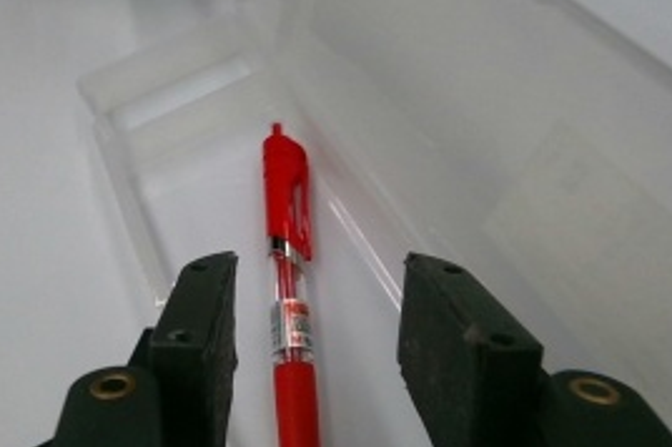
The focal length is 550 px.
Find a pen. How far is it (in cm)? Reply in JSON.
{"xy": [287, 169], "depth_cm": 18.7}
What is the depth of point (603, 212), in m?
0.113
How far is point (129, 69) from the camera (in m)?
0.230
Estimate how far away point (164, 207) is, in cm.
20.5
